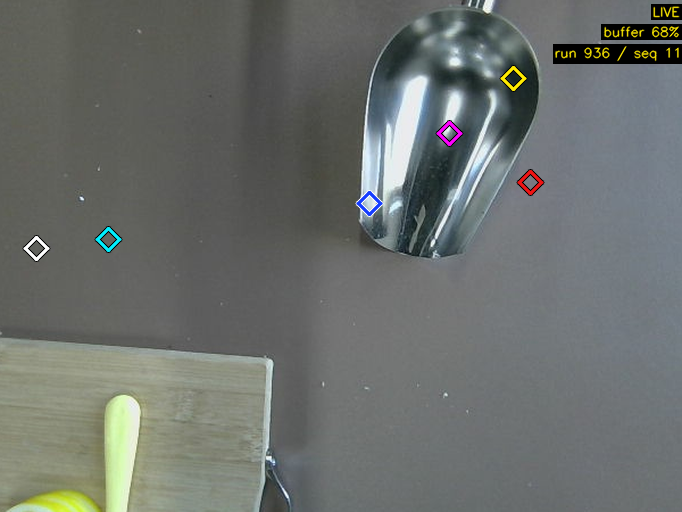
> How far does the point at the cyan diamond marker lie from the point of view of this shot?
35.4 centimetres
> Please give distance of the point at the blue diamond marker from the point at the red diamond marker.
10.5 centimetres
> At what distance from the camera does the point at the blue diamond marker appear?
32.3 centimetres
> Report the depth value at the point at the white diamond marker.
35.8 centimetres
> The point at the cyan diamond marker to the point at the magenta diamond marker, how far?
23.4 centimetres
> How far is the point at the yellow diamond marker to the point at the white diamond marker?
32.6 centimetres
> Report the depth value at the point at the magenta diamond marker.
31.5 centimetres
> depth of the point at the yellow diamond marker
29.9 centimetres
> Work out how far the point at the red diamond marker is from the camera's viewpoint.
33.5 centimetres
